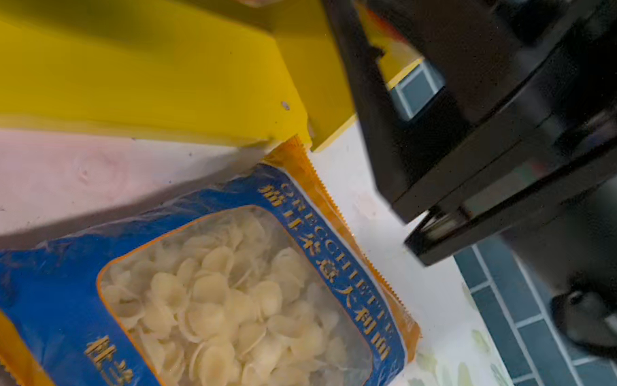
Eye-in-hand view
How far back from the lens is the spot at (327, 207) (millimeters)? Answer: approximately 329 millimeters
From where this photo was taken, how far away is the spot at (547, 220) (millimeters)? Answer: approximately 128 millimeters
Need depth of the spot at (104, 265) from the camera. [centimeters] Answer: approximately 19.1 centimeters
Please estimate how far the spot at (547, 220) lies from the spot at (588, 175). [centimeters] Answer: approximately 2.6 centimeters
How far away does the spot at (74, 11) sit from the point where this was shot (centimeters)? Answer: approximately 30.0 centimeters
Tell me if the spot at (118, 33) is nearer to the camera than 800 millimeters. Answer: yes
